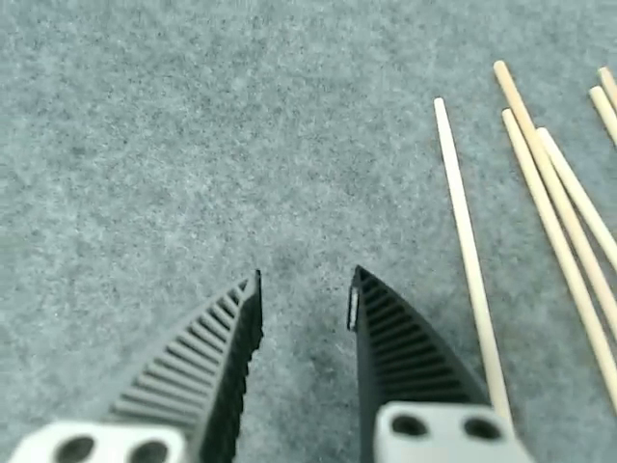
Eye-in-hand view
Taking depth into account, point [399, 391] and point [309, 192] are 0.110 m apart.
From the lens, point [399, 391] is about 0.085 m away.
Out of point [126, 357] and point [463, 128], closest to the camera is point [126, 357].
The z-distance from the camera to point [466, 97] is 0.216 m.
Comparing how far point [82, 345] and point [309, 192] are from the camera, the farther is point [309, 192].
